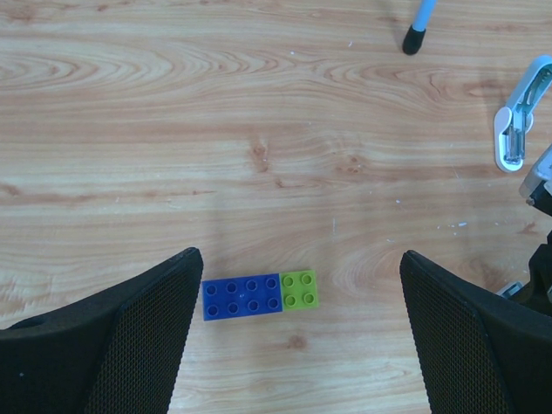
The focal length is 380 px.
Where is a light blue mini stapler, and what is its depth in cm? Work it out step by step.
Position in the image: (514, 117)
Endpoints: (498, 166), (541, 56)
Apparent span = sqrt((541 - 498)^2 + (166 - 56)^2) = 118 px
True span: about 11.0 cm
Depth = focal length * true span / apparent span = 380 * 11.0 / 118 = 35.4 cm
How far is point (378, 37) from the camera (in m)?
0.406
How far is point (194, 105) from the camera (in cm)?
35.5
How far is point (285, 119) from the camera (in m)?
0.367
